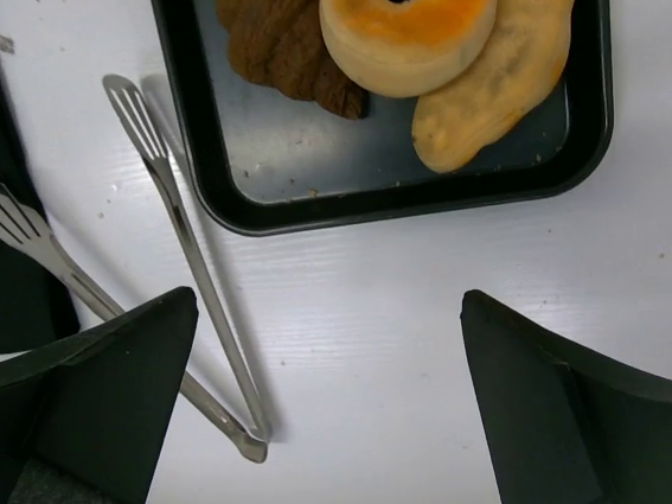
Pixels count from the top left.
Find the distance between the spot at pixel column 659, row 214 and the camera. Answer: 26.9 cm
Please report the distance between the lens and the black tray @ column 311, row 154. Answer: 29.0 cm
